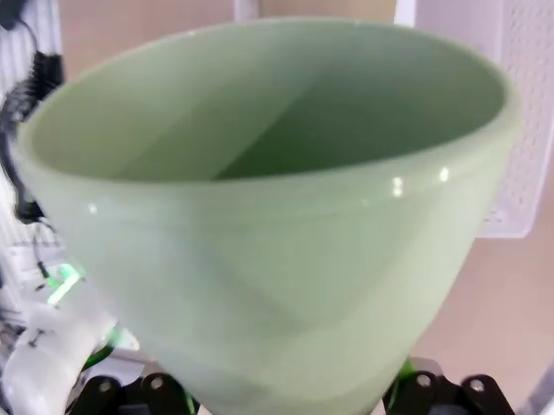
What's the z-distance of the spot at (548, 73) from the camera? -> roughly 0.178m
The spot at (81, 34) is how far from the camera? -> roughly 0.255m
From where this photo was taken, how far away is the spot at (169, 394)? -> roughly 0.088m
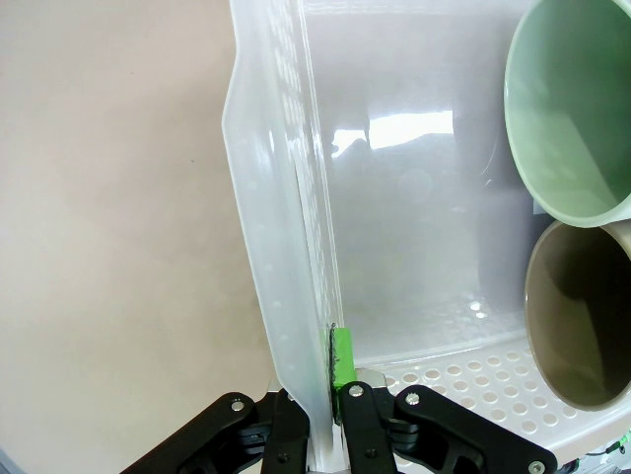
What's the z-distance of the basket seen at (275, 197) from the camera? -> roughly 0.080m
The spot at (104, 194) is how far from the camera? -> roughly 0.159m
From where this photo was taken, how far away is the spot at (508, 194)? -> roughly 0.168m
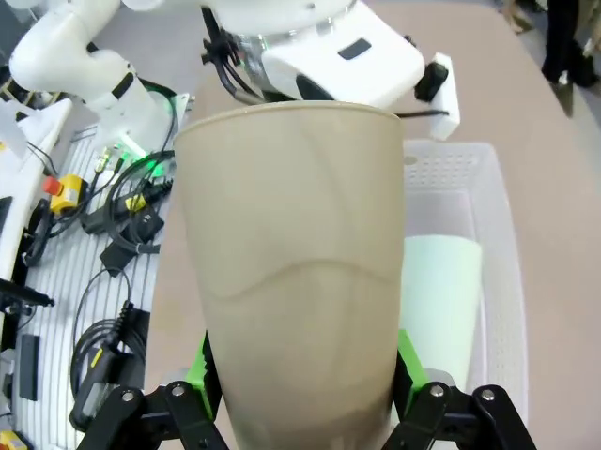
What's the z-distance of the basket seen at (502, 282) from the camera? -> roughly 0.277m
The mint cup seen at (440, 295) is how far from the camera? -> roughly 0.245m
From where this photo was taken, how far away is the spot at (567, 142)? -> roughly 0.364m
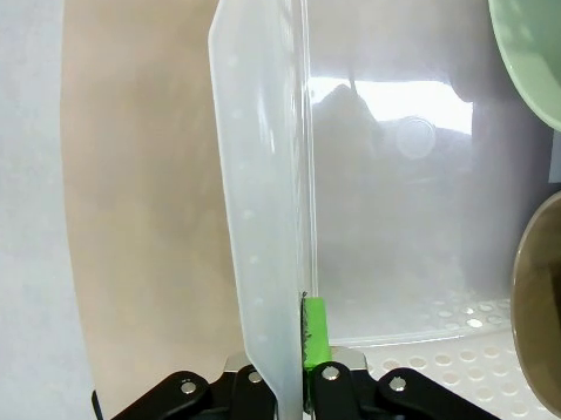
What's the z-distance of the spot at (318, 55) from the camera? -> roughly 0.145m
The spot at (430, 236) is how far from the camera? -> roughly 0.166m
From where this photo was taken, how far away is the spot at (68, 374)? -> roughly 1.209m
